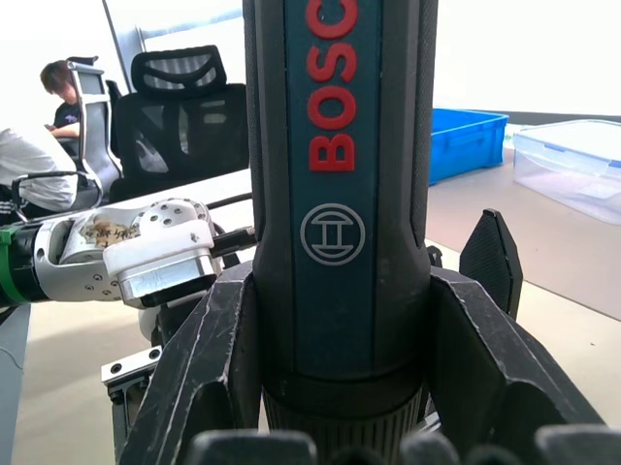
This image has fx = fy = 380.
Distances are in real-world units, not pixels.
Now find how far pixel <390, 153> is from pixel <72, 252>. about 24.6 cm
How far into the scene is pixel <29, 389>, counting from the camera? about 26.9 cm
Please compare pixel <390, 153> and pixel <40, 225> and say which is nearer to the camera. pixel <390, 153>
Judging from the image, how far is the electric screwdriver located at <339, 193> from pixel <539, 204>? about 47.8 cm
